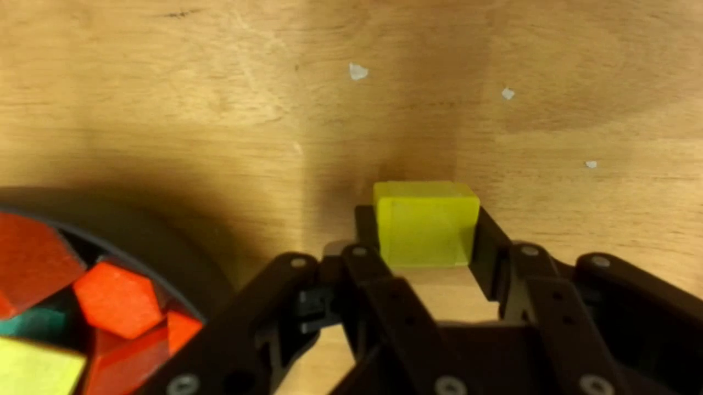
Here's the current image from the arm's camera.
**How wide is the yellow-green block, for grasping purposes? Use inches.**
1.5

